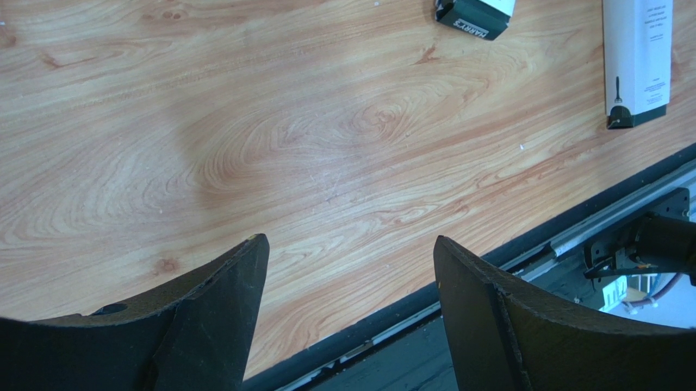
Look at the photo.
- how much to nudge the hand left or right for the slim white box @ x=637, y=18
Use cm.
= 27.6 to the right
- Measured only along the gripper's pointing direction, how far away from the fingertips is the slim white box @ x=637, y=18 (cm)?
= 27.6
